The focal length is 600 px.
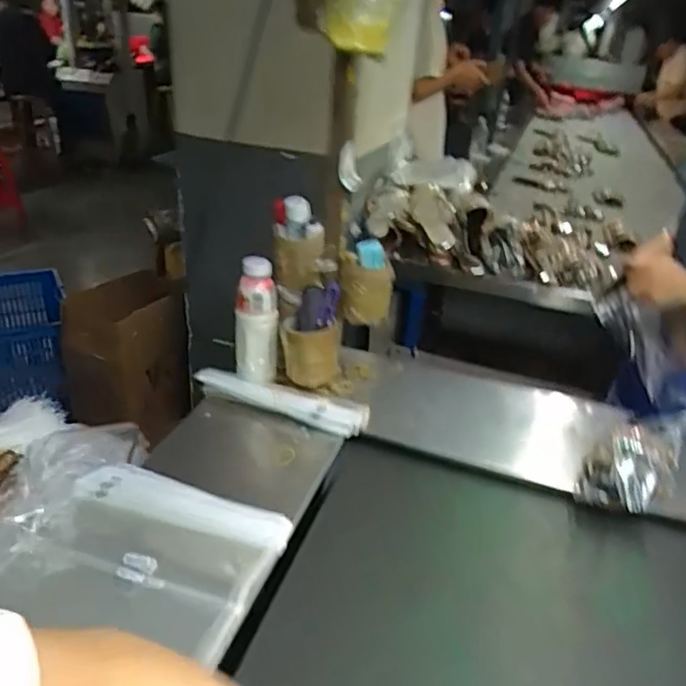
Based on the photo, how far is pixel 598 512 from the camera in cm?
81.6

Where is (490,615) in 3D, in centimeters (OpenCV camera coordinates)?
(19.7, 36.5, 79.0)

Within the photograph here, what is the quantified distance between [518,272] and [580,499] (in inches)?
29.51

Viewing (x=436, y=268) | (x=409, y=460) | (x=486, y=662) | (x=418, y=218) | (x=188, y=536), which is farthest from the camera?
(x=418, y=218)

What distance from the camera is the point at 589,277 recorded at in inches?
62.54

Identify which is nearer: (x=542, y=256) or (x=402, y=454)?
(x=402, y=454)

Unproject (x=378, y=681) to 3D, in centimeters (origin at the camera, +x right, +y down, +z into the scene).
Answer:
(4.6, 44.2, 77.2)

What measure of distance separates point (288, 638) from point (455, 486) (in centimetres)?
30.6

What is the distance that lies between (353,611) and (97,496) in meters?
0.364

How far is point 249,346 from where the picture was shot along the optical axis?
0.944 metres

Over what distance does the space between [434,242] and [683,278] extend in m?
0.653

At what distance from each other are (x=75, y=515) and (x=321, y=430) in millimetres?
350

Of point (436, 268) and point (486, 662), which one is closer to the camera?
point (486, 662)

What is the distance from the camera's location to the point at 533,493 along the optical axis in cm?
84.5

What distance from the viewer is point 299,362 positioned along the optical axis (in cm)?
90.0

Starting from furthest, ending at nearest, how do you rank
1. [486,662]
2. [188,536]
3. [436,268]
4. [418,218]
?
1. [418,218]
2. [436,268]
3. [486,662]
4. [188,536]

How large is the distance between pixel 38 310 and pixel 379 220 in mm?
1371

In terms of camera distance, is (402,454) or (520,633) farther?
(402,454)

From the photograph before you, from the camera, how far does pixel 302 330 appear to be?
2.977ft

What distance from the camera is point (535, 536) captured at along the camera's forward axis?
2.662 feet

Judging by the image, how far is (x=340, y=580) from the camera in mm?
804

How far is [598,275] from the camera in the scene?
1.636 m

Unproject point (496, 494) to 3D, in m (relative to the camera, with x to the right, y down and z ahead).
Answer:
(0.220, 0.217, 0.848)
